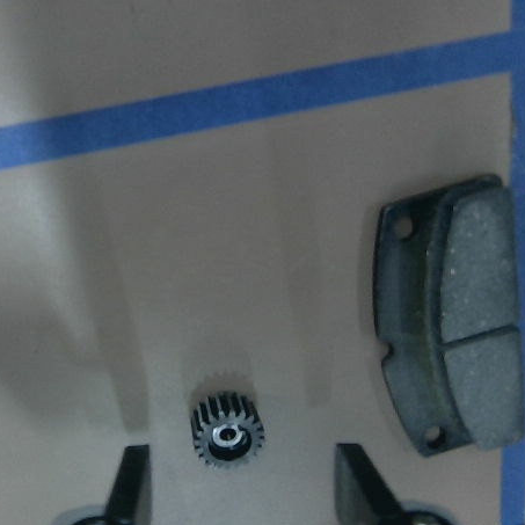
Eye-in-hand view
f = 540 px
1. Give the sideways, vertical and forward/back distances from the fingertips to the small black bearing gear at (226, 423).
0.5 cm to the left, 1.5 cm up, 0.1 cm forward
